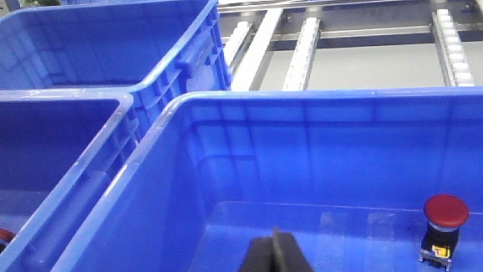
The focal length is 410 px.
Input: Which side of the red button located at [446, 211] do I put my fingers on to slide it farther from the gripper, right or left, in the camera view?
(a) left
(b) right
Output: a
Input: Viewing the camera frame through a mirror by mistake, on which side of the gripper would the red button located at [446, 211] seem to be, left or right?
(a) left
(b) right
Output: a
